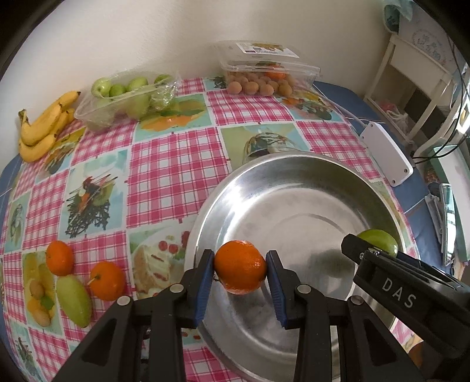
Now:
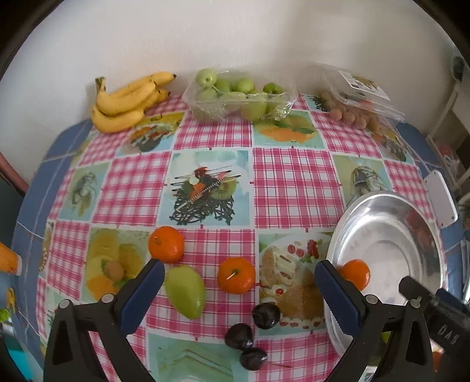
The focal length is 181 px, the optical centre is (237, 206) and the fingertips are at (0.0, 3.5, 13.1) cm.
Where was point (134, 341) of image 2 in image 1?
[63, 354]
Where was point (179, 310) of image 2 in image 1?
[72, 319]
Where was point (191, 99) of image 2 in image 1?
[79, 114]
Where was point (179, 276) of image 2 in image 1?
[62, 286]
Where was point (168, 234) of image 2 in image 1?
[55, 247]
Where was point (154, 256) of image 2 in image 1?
[51, 271]
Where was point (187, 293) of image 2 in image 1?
[69, 302]
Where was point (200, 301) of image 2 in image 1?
[84, 309]
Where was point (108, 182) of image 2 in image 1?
[30, 209]
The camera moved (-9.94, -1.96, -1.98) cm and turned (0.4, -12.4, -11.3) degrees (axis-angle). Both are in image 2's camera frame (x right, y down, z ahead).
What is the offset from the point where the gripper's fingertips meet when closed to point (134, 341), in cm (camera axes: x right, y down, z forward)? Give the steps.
In image 1: (63, 354)
Lens distortion: too large to triangulate
Estimated depth ≈ 13.9 cm
Right of the camera ≈ -12.0 cm
Down from the camera ≈ 15.5 cm
From the fingertips = (right, down, depth) - fingertips = (-12.0, 15.5, 13.9) - (0.0, 3.5, 13.1) = (-12.0, 12.0, 0.8) cm
Between the fingers? no
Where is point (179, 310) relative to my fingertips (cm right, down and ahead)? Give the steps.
In image 1: (72, 319)
Lens distortion: too large to triangulate
Estimated depth ≈ 14.0 cm
Right of the camera ≈ -5.4 cm
Down from the camera ≈ 9.5 cm
From the fingertips = (right, down, depth) - fingertips = (-5.4, 9.5, 14.0) - (0.0, 3.5, 13.1) = (-5.4, 6.0, 0.9) cm
Between the fingers? no
